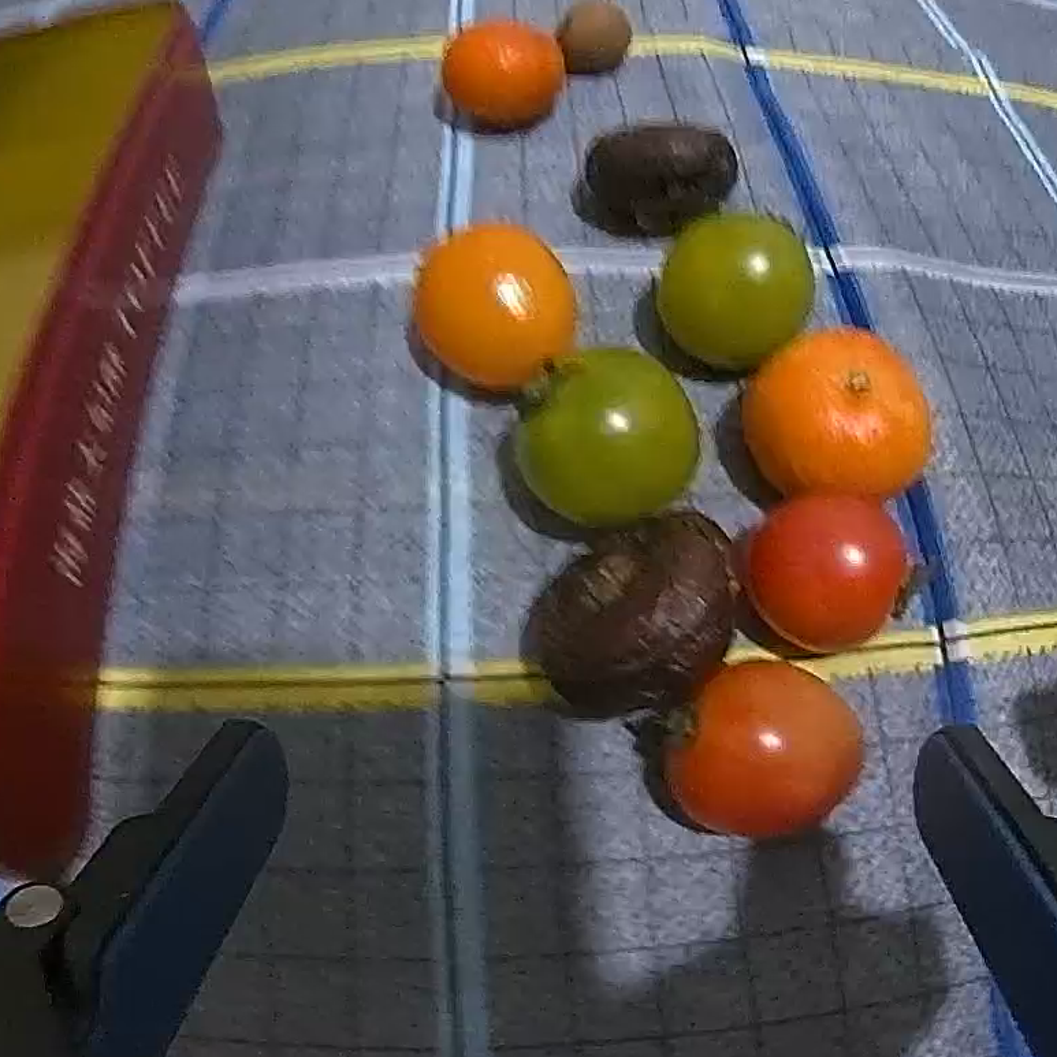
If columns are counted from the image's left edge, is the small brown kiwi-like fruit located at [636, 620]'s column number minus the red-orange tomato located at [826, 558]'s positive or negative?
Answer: Negative.
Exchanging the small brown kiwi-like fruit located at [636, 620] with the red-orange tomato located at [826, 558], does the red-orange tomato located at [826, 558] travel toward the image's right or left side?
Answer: Left.
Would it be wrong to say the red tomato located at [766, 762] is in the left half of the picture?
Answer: Yes.
